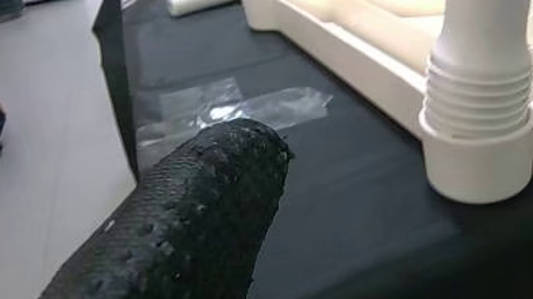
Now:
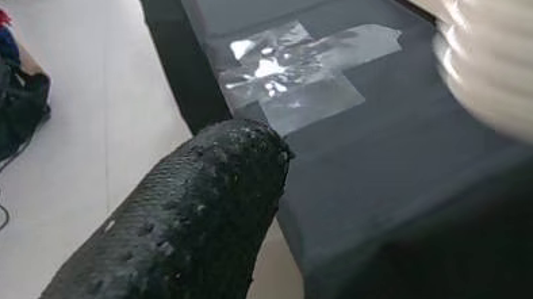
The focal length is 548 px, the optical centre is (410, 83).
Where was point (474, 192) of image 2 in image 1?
[363, 274]
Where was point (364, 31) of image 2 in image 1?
[295, 93]
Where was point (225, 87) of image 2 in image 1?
[140, 143]
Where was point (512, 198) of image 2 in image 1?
[403, 282]
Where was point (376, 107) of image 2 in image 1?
hidden
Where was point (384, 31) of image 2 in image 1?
[315, 95]
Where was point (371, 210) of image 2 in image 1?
[253, 288]
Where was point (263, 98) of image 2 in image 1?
hidden
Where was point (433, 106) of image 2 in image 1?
[344, 177]
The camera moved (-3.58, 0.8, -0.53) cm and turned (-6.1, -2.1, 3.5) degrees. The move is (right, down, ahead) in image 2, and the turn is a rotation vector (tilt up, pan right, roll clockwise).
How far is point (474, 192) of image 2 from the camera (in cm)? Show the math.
Match in image 1: (363, 274)
Lens distortion: small
Without the rotation = (363, 274) rotated by (6.1, 2.1, -3.5) degrees = (394, 212)
Disparity in x = 394 - 474 = -80 px
Pixels from centre = 394 - 410 = -16 px
Depth = (focal length × move right - pixels from centre × move ahead) / disparity = (548 × (-3.58) - (-16) × (-0.53)) / (-80) = (-1961.84 - 8.48) / (-80) = -1970.32 / (-80) = 24.6 cm
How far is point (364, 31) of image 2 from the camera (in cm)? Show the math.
Match in image 1: (295, 93)
Lens distortion: small
Without the rotation = (295, 93) rotated by (6.1, 2.1, -3.5) degrees = (315, 41)
Disparity in x = 315 - 364 = -49 px
Pixels from centre = 315 - 410 = -95 px
Depth = (focal length × move right - pixels from centre × move ahead) / disparity = (548 × (-3.58) - (-95) × (-0.53)) / (-49) = (-1961.84 - 50.35) / (-49) = -2012.19 / (-49) = 41.1 cm
